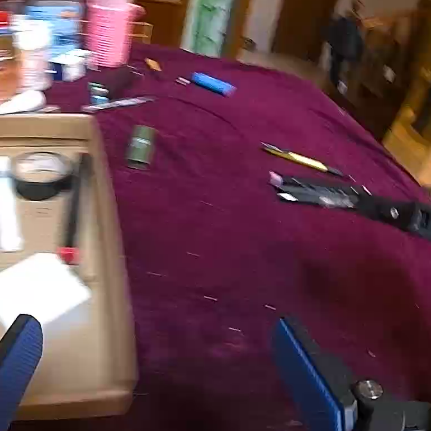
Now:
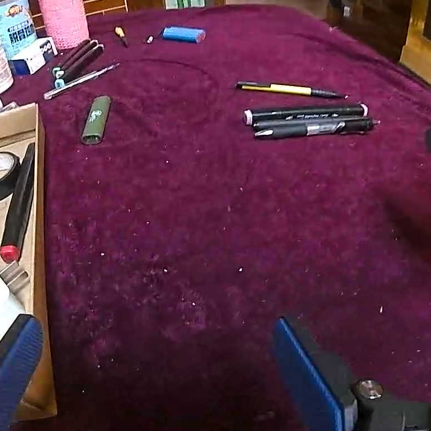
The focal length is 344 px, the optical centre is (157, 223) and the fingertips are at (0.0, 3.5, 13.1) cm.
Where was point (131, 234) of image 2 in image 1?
[176, 260]
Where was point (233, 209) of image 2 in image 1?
[263, 257]
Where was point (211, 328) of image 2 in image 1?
[248, 352]
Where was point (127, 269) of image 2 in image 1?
[175, 290]
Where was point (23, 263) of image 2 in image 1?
[86, 267]
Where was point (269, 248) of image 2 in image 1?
[292, 294]
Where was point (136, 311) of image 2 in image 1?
[186, 328]
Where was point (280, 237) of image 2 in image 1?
[300, 287]
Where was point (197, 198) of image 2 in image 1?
[233, 241]
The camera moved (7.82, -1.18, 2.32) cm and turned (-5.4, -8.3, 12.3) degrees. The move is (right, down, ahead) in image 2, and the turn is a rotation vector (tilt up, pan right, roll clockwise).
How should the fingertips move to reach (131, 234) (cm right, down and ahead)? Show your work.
Match in image 1: (176, 260)
Lens distortion: small
Corrected for the turn = (176, 260) rotated by (5.4, 8.3, -12.3) degrees = (230, 218)
Shift in x = 230 - 131 = 99 px
Pixels from centre = 230 - 157 = 73 px
Depth = (focal length · move right - pixels from centre · move ahead) / shift = (344 · 7.82 - 73 · 2.32) / 99 = (2690.08 - 169.36) / 99 = 2520.72 / 99 = 25.5 cm
Right of the camera = (x - centre x) · depth / focal length = (131 - 157) · 25.5 / 344 = -1.9 cm
Down from the camera = (y - centre y) · depth / focal length = (234 - 223) · 25.5 / 344 = 0.8 cm
From the fingertips = (right, down, depth) - fingertips = (-1.9, 0.8, 25.5) - (0.0, 3.5, 13.1) = (-1.9, -2.7, 12.4) cm
Would closing now pinch that exact spot? no
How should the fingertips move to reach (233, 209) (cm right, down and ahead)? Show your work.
Match in image 1: (263, 257)
Lens distortion: small
Corrected for the turn = (263, 257) rotated by (5.4, 8.3, -12.3) degrees = (322, 195)
Shift in x = 322 - 233 = 89 px
Pixels from centre = 322 - 157 = 165 px
Depth = (focal length · move right - pixels from centre · move ahead) / shift = (344 · 7.82 - 165 · 2.32) / 89 = (2690.08 - 382.8) / 89 = 2307.28 / 89 = 25.9 cm
Right of the camera = (x - centre x) · depth / focal length = (233 - 157) · 25.9 / 344 = 5.7 cm
Down from the camera = (y - centre y) · depth / focal length = (209 - 223) · 25.9 / 344 = -1.1 cm
From the fingertips = (right, down, depth) - fingertips = (5.7, -1.1, 25.9) - (0.0, 3.5, 13.1) = (5.7, -4.6, 12.8) cm
Would closing now pinch that exact spot? no
